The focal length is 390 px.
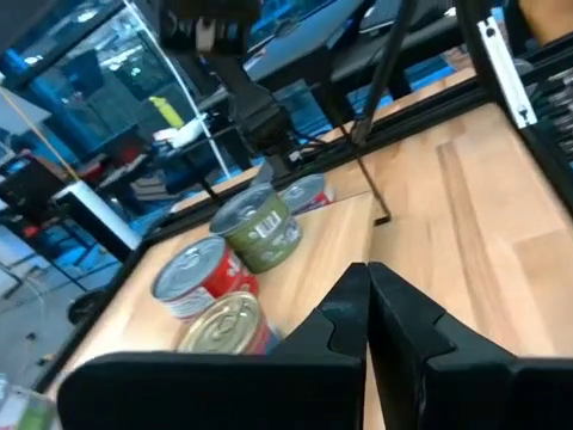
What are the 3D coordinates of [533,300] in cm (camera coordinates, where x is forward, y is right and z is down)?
(27.5, 18.8, 6.5)

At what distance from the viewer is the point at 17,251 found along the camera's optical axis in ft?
13.236

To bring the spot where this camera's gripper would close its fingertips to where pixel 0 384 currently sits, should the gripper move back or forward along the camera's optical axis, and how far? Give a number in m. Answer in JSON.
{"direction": "forward", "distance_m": 0.140}

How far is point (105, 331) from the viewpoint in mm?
654

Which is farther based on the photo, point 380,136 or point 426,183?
point 380,136

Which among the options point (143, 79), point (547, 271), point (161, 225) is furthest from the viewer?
point (143, 79)

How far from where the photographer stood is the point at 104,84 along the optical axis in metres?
2.984

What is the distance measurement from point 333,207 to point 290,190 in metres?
0.149

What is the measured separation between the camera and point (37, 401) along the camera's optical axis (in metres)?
0.242

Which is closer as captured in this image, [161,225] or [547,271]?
[547,271]

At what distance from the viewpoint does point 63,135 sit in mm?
3061

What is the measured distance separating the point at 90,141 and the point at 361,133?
2.976m

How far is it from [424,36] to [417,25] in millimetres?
39

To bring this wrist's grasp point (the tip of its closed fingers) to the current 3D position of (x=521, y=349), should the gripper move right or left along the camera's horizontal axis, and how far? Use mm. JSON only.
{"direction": "right", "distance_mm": 143}

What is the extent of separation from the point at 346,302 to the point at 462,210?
365 millimetres

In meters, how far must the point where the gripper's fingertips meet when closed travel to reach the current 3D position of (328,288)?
0.246

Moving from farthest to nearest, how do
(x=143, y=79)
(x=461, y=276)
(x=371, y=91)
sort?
(x=143, y=79), (x=371, y=91), (x=461, y=276)

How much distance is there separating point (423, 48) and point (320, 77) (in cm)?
25.2

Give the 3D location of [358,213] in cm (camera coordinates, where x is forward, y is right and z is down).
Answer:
(41.8, 8.0, -0.2)

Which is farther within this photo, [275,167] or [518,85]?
[275,167]

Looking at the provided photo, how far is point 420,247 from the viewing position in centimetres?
38.9

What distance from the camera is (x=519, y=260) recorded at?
30.7 cm

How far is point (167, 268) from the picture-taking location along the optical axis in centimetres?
39.3

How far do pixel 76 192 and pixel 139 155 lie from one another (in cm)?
48.9

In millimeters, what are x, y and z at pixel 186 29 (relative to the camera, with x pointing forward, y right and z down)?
(238, -59, -111)

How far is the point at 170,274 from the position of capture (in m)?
0.383

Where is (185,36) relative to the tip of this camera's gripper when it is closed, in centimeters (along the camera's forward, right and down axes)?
(13.2, -8.2, -12.8)
